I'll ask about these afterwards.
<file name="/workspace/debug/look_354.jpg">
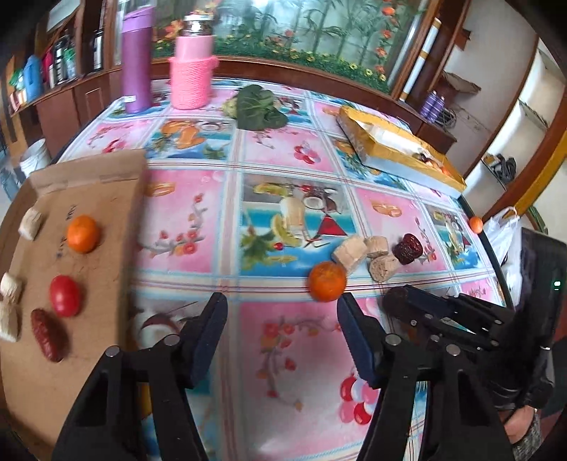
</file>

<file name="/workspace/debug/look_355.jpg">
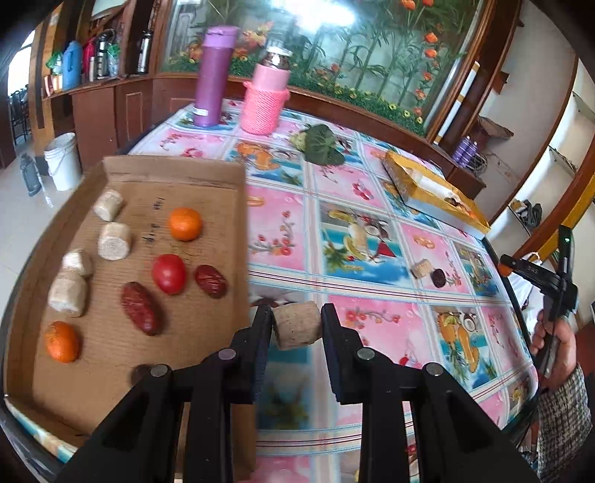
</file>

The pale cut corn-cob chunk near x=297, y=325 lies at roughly 11 cm from the camera.
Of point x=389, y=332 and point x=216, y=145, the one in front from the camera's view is point x=389, y=332.
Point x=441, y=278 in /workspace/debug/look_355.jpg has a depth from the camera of 27 cm.
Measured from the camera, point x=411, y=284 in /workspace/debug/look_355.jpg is 27 cm away.
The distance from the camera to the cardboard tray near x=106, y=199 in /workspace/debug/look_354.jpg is 17 cm.
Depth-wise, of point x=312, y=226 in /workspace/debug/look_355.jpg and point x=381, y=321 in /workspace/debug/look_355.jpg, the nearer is point x=381, y=321 in /workspace/debug/look_355.jpg.
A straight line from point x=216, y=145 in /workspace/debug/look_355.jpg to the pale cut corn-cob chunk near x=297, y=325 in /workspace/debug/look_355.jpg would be 36 cm long.
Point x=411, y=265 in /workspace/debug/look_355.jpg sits 29 cm from the camera.
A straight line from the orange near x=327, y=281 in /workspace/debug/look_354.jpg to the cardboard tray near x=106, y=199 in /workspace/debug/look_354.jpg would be 23 cm long.
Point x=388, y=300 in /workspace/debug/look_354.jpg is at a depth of 17 cm.
